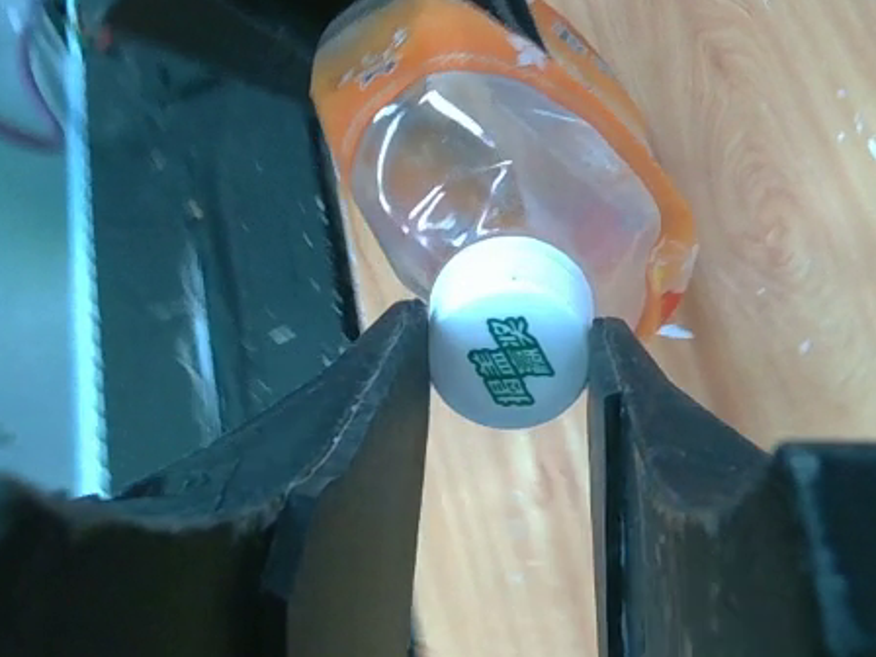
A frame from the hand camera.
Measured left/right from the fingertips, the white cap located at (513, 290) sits 0.1 centimetres right.
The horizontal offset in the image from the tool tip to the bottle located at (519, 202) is 0.1 centimetres right.
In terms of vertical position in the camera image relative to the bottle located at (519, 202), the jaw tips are further down.
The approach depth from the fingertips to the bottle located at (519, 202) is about 3.0 centimetres.
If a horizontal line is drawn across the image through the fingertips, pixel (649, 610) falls below it.
